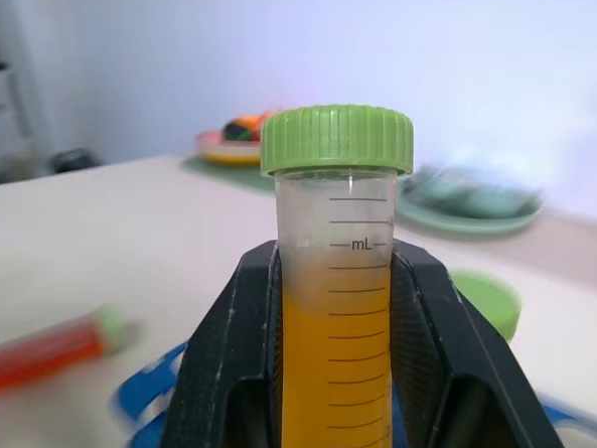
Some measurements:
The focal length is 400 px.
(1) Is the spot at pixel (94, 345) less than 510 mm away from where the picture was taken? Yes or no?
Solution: Yes.
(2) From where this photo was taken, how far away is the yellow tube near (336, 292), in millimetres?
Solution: 83 mm.
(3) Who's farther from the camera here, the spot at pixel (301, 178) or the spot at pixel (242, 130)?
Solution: The spot at pixel (242, 130).
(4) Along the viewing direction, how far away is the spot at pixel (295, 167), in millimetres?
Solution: 80 mm.
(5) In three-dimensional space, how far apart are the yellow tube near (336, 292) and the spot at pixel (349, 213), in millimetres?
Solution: 17 mm.
